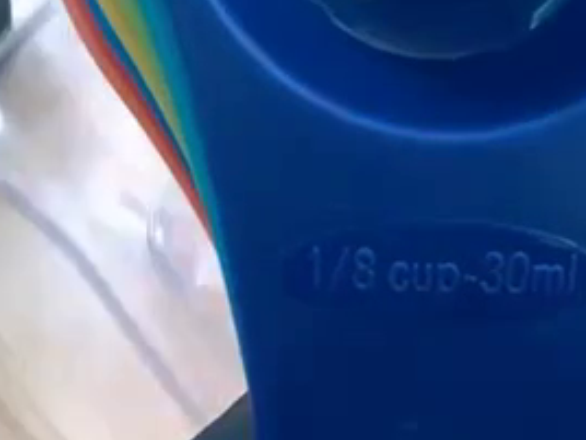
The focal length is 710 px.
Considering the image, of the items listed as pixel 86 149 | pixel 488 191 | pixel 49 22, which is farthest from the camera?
pixel 49 22

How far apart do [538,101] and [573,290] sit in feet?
0.056

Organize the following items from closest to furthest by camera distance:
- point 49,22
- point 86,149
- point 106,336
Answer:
point 106,336, point 86,149, point 49,22

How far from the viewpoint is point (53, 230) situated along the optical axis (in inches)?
12.75

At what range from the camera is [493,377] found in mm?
67

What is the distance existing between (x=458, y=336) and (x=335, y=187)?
0.019 m

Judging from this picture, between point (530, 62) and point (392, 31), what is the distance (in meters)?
0.014

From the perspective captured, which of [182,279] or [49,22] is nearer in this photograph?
[182,279]

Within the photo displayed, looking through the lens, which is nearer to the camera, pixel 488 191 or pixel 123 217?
pixel 488 191

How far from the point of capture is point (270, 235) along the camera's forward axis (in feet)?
0.209

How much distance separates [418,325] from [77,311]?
0.267 meters

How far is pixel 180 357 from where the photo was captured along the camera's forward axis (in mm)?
294

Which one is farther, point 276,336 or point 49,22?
point 49,22

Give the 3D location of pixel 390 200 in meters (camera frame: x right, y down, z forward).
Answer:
(0.009, -0.002, 0.061)

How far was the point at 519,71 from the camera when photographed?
0.066m

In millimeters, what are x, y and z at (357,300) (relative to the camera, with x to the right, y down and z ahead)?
(6, 8, 65)

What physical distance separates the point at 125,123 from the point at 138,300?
0.085m

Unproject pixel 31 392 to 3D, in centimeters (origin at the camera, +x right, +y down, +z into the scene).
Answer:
(-11.1, 7.4, 30.1)

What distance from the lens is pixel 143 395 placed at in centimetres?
29.2

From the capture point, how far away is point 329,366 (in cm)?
6.8

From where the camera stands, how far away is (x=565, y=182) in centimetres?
6.0

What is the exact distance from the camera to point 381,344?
67 millimetres
